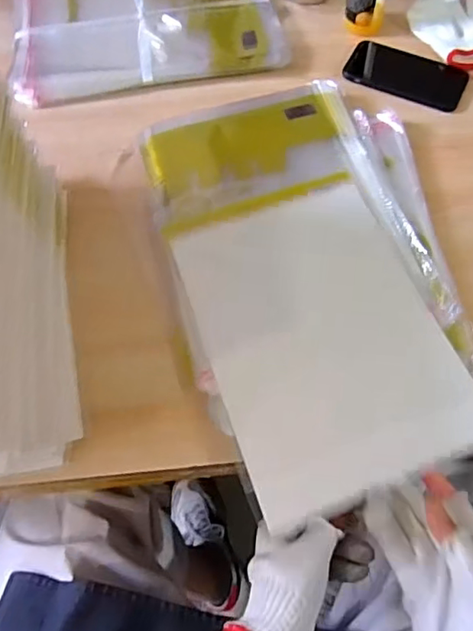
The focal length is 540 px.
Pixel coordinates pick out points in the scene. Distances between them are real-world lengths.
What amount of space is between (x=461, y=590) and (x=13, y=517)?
43.9cm

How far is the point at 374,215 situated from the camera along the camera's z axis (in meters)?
0.554

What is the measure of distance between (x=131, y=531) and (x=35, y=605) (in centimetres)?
11.4

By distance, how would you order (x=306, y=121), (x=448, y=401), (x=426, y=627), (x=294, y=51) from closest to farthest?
(x=426, y=627) < (x=448, y=401) < (x=306, y=121) < (x=294, y=51)

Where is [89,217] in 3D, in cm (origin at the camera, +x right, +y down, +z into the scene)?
(-15.5, -10.5, 57.8)

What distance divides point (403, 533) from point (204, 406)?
0.194m

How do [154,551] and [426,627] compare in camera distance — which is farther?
[154,551]

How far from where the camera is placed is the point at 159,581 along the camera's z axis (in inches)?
22.34

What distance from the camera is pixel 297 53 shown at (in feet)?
2.227

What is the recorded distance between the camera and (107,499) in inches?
23.17

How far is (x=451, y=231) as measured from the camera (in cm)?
56.6

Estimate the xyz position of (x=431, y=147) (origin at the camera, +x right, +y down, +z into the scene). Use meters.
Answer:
(0.229, -0.197, 0.611)

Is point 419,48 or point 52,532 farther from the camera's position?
point 419,48

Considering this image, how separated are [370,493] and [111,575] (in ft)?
0.904

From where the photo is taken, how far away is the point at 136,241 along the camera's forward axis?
56.5 cm

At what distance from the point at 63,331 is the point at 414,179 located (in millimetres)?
391

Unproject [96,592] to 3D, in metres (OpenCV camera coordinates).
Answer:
(-0.121, 0.241, 0.512)

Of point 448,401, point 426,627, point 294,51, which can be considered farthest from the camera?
point 294,51

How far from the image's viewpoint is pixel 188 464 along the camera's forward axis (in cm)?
49.0

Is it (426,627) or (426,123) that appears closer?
(426,627)

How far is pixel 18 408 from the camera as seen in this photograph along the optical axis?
1.315 ft

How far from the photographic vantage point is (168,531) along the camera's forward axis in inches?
29.36

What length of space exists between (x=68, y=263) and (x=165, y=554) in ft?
1.298
